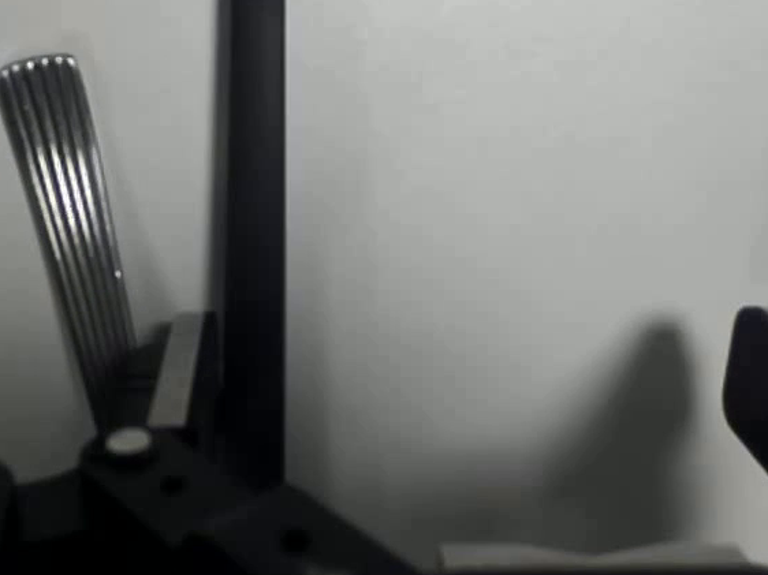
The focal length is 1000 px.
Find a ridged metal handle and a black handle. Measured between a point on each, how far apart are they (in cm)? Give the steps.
Ridged metal handle: at (59, 167), depth ~ 16.8 cm
Black handle: at (257, 194), depth ~ 16.6 cm
Gap across the image ~ 3.4 cm
Depth gap = 16.8 - 16.6 = 0.2 cm
Straight-line distance = sqrt(gap across the image**2 + depth gap**2) = sqrt(3.4**2 + 0.2**2) = 3.4 cm
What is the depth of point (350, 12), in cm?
17.0
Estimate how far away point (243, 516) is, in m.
0.095
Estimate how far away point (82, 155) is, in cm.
16.9
